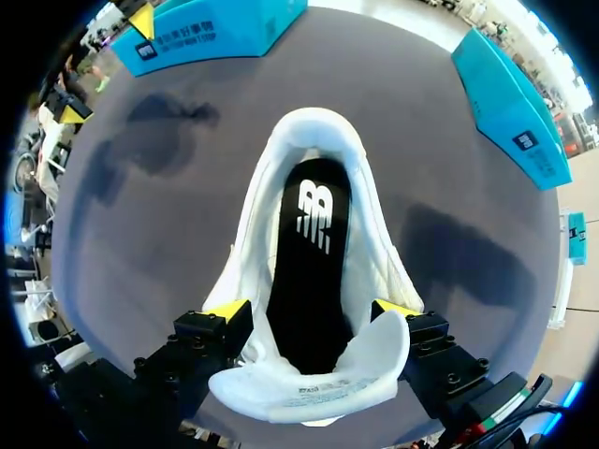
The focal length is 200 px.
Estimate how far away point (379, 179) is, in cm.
21.5
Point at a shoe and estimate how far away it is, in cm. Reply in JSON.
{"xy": [313, 257], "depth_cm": 15.7}
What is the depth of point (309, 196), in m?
0.16
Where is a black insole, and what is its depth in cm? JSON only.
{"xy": [314, 196], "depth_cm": 15.9}
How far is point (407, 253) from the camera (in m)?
0.21
